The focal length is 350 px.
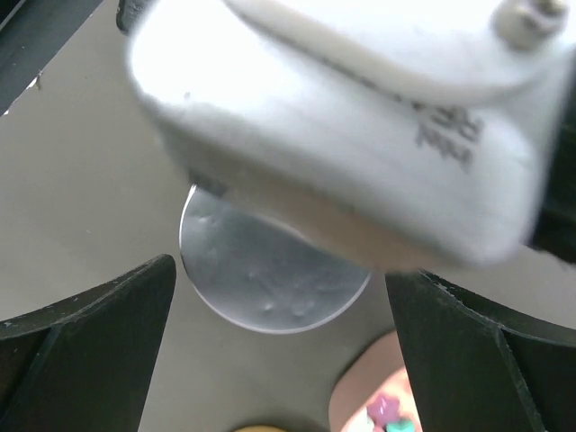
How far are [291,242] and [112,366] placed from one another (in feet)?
0.25

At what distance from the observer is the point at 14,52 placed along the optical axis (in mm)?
197

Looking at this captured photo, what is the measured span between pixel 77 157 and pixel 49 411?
0.16m

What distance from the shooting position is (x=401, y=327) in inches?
5.10

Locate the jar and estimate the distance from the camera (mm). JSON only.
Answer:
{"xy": [260, 279], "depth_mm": 145}

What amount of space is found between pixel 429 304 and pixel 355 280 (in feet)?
0.14

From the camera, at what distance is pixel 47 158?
19.8 centimetres

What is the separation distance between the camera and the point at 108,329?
93mm

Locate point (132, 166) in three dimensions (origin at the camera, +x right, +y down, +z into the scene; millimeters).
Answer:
(-88, -30, 200)

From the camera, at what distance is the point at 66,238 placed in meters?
0.21

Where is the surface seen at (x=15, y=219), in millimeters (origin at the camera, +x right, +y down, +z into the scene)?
(-159, 0, 204)

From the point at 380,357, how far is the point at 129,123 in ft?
0.64

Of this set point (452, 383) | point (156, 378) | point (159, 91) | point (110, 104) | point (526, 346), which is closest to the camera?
point (159, 91)

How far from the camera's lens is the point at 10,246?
0.21 meters

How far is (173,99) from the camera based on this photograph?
0.108ft

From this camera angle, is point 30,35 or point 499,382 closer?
point 499,382

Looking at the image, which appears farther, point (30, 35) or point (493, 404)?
point (30, 35)

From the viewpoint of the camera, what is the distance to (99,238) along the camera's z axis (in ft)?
0.68
